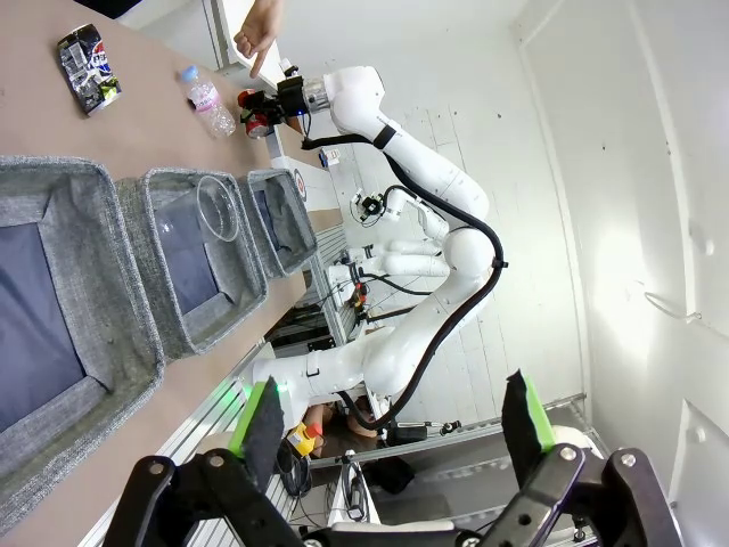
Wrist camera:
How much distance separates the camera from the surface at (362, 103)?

83.9 cm

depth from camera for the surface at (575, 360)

364.8 cm

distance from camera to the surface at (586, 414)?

367.4 cm

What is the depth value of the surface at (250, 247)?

68.1 cm

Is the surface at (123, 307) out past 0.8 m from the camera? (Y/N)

N

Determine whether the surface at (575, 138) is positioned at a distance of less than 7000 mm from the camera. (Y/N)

Y

